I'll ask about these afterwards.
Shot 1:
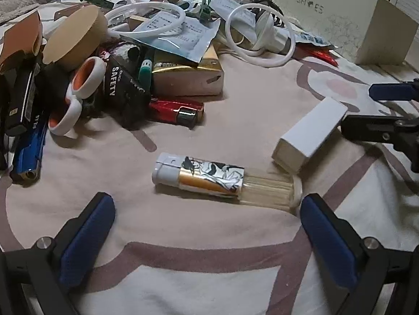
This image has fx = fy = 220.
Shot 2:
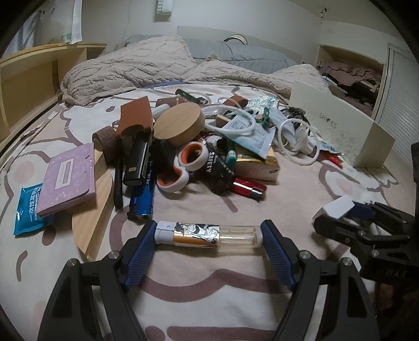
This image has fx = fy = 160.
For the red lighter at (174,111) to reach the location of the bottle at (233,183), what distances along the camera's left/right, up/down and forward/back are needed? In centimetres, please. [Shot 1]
Right 3.1 cm, down 3.6 cm, back 3.7 cm.
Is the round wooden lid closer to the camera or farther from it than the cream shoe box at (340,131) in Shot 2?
Closer.
